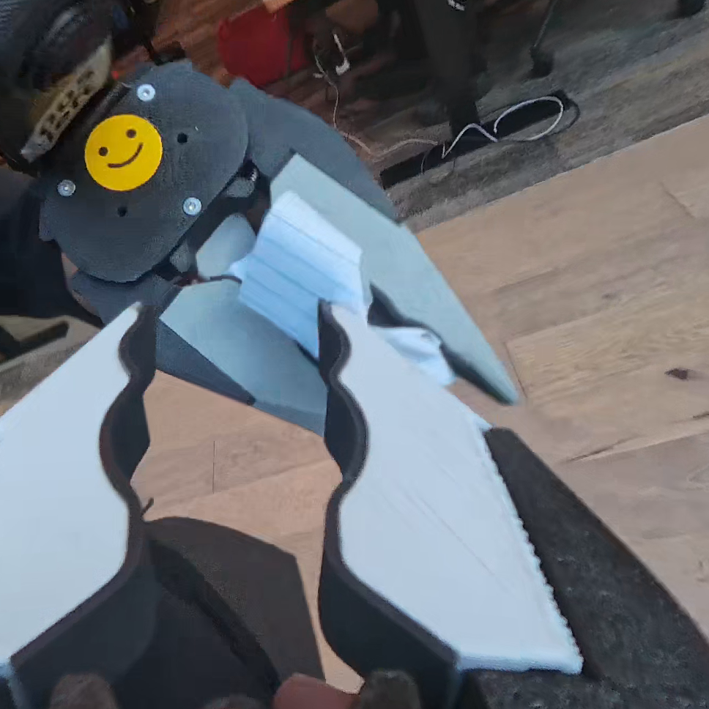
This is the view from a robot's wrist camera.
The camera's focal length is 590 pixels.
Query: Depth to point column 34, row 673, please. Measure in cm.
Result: ~6 cm
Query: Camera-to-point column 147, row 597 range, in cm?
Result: ~7 cm
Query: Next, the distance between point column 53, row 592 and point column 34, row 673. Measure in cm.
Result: ~1 cm
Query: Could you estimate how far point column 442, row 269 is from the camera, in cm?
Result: ~165 cm
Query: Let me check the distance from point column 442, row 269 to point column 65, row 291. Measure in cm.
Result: ~144 cm
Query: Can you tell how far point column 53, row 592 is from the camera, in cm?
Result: ~6 cm
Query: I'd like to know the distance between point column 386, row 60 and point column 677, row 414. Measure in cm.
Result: ~191 cm
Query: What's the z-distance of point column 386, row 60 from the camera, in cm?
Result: ~251 cm
